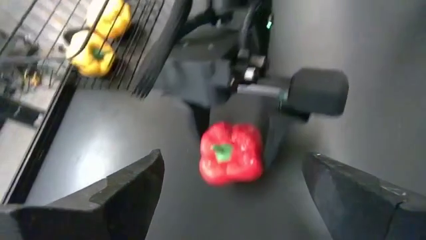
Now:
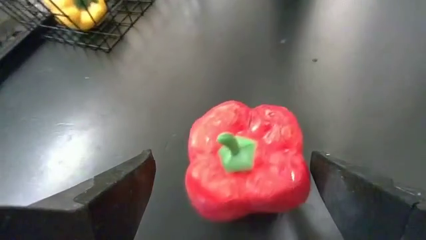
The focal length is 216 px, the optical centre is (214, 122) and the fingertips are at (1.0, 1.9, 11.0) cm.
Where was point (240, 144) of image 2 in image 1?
[225, 146]
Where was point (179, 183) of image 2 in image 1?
[194, 166]
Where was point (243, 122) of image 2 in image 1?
[227, 135]
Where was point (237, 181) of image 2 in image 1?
[223, 167]
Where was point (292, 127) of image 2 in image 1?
[253, 137]
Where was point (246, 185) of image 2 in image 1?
[228, 168]
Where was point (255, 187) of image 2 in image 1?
[232, 170]
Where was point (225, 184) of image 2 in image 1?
[218, 169]
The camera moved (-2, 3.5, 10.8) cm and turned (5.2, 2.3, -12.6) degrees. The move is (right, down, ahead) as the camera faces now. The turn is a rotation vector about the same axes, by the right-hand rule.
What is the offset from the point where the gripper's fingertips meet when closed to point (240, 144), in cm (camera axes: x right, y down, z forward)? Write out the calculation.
Match in image 1: (225, 146)
Lens distortion: small, but the parallax is too slight for a reliable depth
Depth ~ 10.4 cm
Right of the camera = (x - centre x) * depth / focal length = (240 - 214) * 10.4 / 216 = 1.3 cm
Down from the camera = (y - centre y) * depth / focal length = (144 - 122) * 10.4 / 216 = 1.1 cm
From the fingertips = (right, down, depth) - fingertips = (1.3, 1.1, 10.4) - (1.0, 1.9, 11.0) = (0.3, -0.8, -0.6) cm
Between the fingers? maybe
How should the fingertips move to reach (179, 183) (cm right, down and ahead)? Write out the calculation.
Match in image 1: (194, 166)
Lens distortion: small
With the camera's turn undone = (194, 166) rotated by (-5.2, -2.3, 12.6) degrees = (173, 180)
Shift in x = 173 - 179 = -6 px, too small to triangulate
Depth ~ 17.1 cm
Right of the camera = (x - centre x) * depth / focal length = (179 - 214) * 17.1 / 216 = -2.8 cm
Down from the camera = (y - centre y) * depth / focal length = (183 - 122) * 17.1 / 216 = 4.8 cm
From the fingertips = (right, down, depth) - fingertips = (-2.8, 4.8, 17.1) - (1.0, 1.9, 11.0) = (-3.8, 2.9, 6.1) cm
Between the fingers? no
